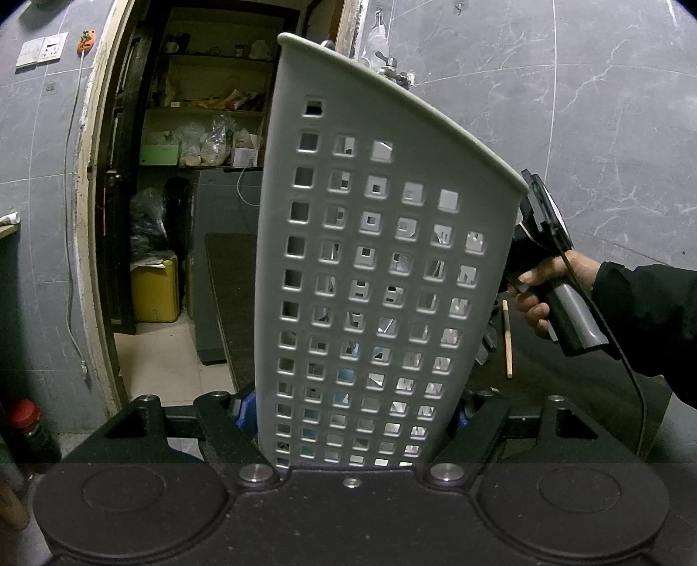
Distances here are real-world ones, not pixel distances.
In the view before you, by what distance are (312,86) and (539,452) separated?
10.3 cm

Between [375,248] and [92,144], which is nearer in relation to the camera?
[375,248]

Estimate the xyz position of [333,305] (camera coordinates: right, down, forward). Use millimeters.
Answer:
(-3, 1, 91)

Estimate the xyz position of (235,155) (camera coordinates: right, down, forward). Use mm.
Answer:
(-659, -879, 1783)

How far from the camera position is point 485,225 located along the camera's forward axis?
7.9 cm

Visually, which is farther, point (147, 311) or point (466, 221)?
point (147, 311)

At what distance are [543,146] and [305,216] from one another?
56.6 centimetres

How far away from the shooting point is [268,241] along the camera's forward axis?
85 mm

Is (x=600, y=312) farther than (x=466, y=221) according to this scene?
Yes

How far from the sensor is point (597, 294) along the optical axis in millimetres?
242

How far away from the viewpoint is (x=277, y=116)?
7.2cm

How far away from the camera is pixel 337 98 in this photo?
70 millimetres

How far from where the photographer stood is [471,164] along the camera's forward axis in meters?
0.074

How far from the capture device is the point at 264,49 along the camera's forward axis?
1539mm

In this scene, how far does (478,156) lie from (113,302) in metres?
1.758

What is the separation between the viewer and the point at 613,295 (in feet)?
0.742

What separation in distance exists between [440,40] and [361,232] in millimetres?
871

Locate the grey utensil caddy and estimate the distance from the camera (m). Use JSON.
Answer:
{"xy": [375, 261], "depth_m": 0.086}
